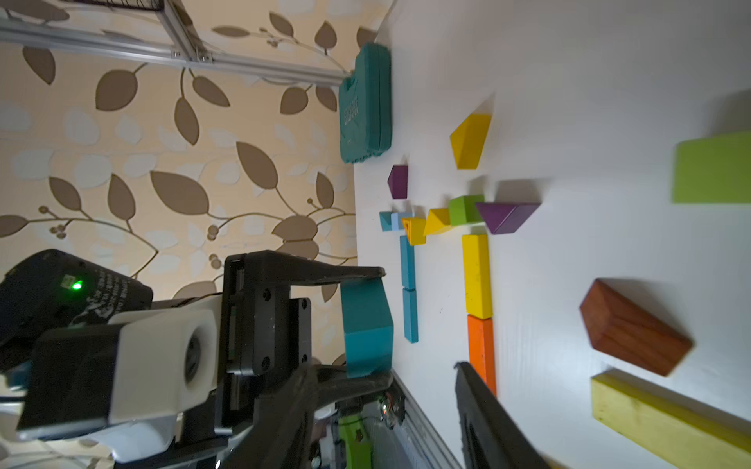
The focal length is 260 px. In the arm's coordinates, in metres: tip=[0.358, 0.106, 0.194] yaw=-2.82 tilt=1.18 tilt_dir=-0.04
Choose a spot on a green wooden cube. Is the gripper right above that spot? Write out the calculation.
Green wooden cube: at (462, 209)
Spot straight below the gripper: (651, 298)
Offset right in the picture ≈ -0.152 m
Offset up in the picture ≈ 0.046 m
Picture right, in the arm's axes = (cos(yaw), sin(yaw)) = (cos(-2.82), sin(-2.82)) = (-0.949, -0.316)
Picture up, in the arm's axes = (-sin(yaw), cos(yaw)) = (0.316, -0.949)
Move = offset right × picture right + offset up × picture up = -0.152 × (-0.949, -0.316) + 0.046 × (0.316, -0.949) = (0.159, 0.004) m
Target = tip + move = (0.358, 0.106) + (0.159, 0.004) = (0.517, 0.110) m
Distance to move = √(0.159² + 0.004²) = 0.159 m
Lined up (within 0.02 m)? 0.159 ≥ 0.02, so no
